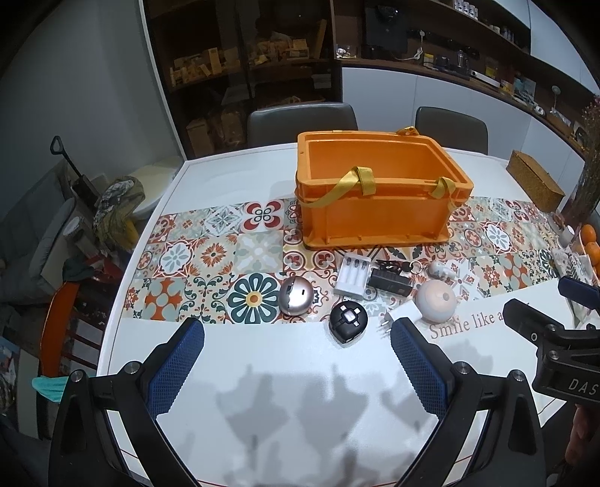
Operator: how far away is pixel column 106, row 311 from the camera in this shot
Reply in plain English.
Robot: 478 mm.
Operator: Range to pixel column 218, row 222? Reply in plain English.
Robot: Somewhere near 492 mm.
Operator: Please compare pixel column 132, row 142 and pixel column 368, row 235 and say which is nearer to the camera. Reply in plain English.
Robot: Pixel column 368, row 235 sits closer.
